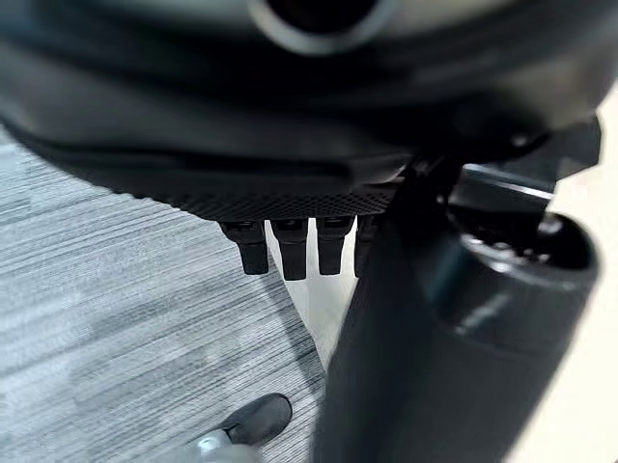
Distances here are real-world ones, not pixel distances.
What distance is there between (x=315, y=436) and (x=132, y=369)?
617 millimetres

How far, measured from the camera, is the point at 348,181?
0.070 meters

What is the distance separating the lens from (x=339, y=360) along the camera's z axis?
80 millimetres

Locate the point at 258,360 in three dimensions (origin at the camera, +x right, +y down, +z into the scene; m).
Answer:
(-0.132, 0.240, 0.597)

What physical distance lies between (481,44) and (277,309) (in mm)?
636

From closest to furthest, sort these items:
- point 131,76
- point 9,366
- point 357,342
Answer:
point 131,76, point 357,342, point 9,366

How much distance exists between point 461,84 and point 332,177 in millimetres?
30

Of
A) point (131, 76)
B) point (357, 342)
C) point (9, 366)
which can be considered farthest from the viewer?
point (9, 366)

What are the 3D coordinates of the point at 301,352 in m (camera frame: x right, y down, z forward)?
(-0.045, 0.231, 0.616)

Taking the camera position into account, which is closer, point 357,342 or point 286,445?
point 357,342

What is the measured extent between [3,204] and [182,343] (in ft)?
1.724

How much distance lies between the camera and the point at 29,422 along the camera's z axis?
0.511 m

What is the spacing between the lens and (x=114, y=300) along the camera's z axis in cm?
59.9

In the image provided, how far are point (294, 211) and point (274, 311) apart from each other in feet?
1.909

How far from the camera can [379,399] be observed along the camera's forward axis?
0.067 meters

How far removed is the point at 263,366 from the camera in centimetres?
59.4

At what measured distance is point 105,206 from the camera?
0.678 metres

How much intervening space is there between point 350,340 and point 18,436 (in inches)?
30.17

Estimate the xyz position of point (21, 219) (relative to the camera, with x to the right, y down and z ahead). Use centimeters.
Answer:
(-66.4, -5.1, 63.9)

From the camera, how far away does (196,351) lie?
586mm

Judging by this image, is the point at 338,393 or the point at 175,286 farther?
the point at 175,286

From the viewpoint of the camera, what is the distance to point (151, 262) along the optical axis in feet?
2.101
